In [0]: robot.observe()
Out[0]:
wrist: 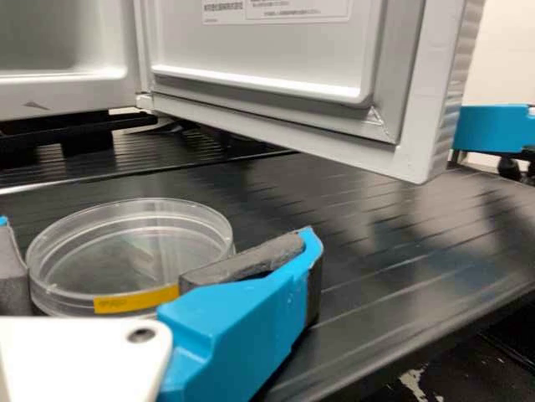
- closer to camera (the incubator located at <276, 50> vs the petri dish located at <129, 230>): the petri dish
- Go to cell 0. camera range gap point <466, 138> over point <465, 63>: 83 mm
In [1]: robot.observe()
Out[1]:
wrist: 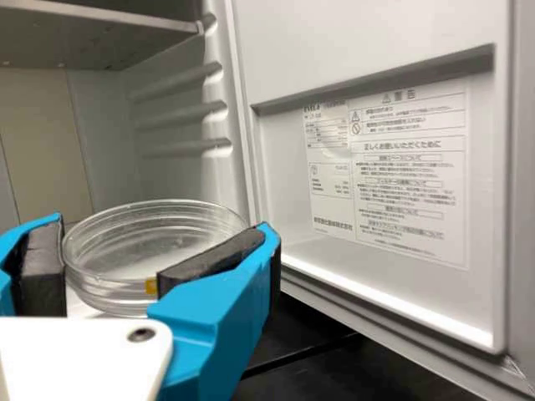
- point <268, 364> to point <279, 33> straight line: 334 mm
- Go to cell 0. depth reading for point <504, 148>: 279 mm
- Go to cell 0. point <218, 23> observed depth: 325 mm
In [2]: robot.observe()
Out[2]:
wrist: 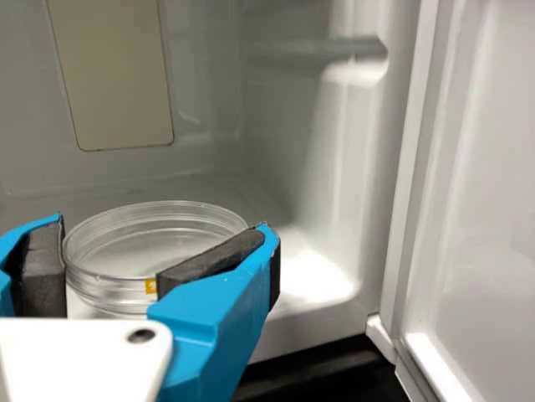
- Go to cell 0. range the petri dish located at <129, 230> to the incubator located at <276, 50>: 168 mm
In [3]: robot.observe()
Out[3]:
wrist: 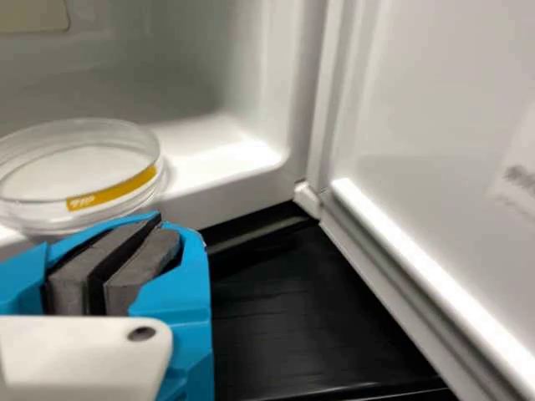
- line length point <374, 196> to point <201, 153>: 130 mm
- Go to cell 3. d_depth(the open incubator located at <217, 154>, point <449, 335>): 101 mm
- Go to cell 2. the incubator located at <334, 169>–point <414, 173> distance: 71 mm
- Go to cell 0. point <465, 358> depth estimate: 372 mm
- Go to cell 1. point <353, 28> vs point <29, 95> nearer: point <353, 28>
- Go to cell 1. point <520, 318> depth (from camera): 220 mm
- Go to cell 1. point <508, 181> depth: 211 mm
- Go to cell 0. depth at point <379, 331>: 169 mm
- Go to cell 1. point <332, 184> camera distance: 334 mm
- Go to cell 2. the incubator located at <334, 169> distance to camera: 252 mm
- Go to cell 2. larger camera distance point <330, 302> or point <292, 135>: point <292, 135>
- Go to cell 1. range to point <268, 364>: 399 mm
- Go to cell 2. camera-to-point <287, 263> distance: 280 mm
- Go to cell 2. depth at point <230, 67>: 437 mm
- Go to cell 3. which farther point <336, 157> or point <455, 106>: point <336, 157>
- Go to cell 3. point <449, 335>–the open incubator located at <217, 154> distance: 184 mm
